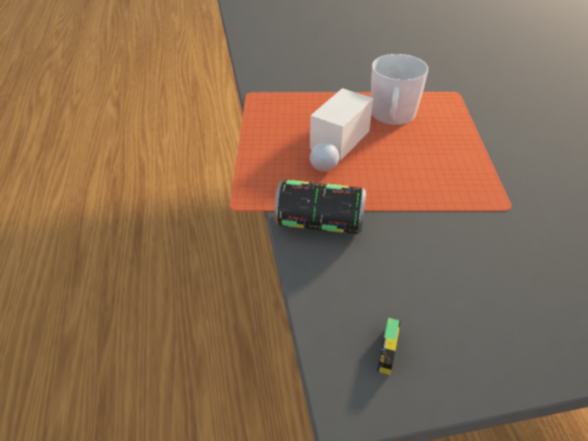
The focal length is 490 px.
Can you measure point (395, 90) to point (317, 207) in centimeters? 30 centimetres.
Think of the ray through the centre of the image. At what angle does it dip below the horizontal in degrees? 44 deg.
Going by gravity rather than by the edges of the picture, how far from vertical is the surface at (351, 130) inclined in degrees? 0 deg.
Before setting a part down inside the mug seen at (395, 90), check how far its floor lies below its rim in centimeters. 9 centimetres.
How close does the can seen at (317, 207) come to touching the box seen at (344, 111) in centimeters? 12 centimetres.
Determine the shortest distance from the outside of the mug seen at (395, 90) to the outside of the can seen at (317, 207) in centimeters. 21 centimetres.
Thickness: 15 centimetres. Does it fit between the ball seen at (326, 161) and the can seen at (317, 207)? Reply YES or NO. NO.
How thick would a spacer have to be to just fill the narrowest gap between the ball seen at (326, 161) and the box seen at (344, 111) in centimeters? 1 centimetre.
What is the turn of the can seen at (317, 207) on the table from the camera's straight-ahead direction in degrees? 80 deg.
